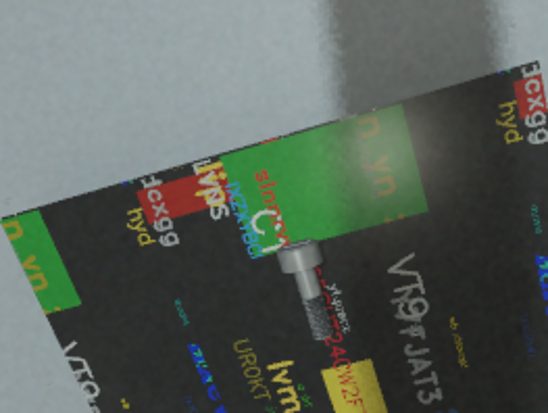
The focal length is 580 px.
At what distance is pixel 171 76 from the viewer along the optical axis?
0.24 metres

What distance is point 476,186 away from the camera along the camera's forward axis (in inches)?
7.85

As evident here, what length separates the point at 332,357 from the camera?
0.22 metres

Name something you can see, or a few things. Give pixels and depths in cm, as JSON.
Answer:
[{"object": "bolt", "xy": [309, 282], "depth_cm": 20.6}, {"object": "book", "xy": [394, 276], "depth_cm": 21.1}]

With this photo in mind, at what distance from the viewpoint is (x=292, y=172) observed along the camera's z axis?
212mm

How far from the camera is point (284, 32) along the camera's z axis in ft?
0.76

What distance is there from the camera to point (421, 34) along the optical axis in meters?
0.22

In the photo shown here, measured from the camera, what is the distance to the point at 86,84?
250 millimetres
